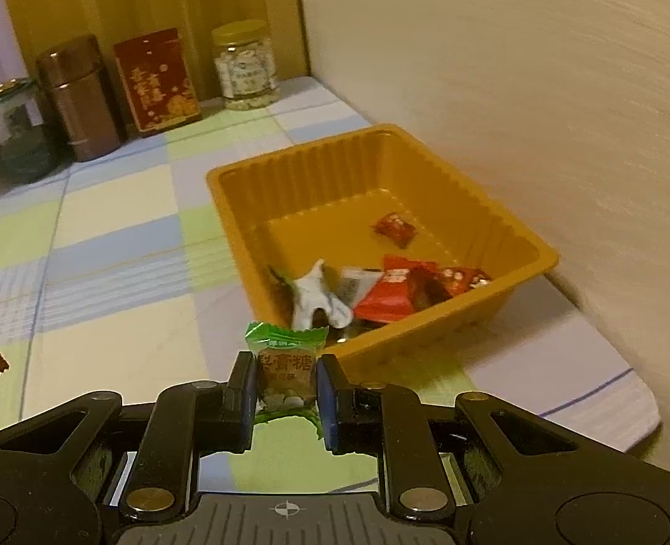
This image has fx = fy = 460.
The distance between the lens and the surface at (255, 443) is 296 mm.
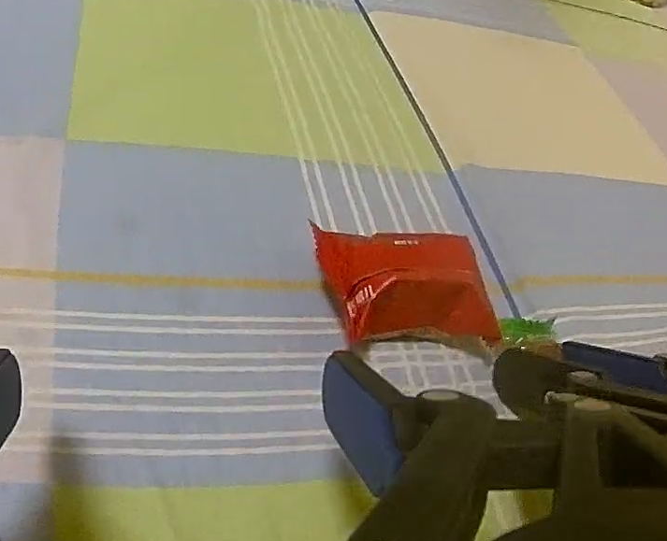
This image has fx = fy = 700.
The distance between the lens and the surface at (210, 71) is 323 mm.
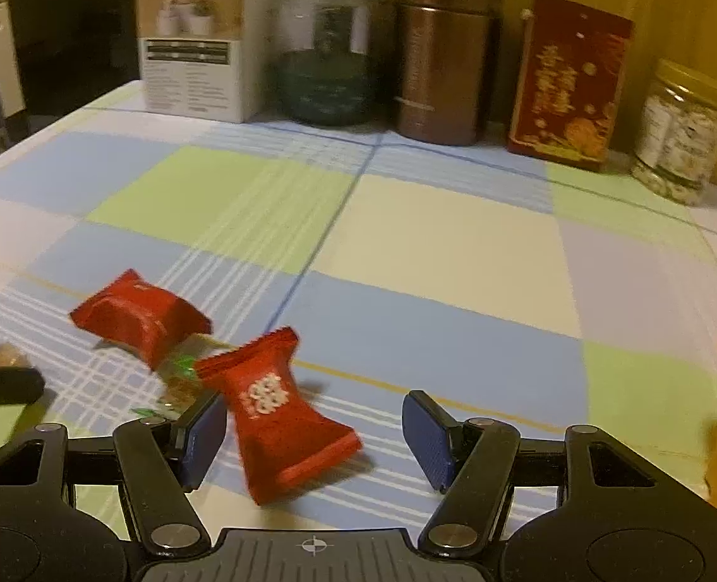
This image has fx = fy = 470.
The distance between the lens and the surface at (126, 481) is 67 mm.
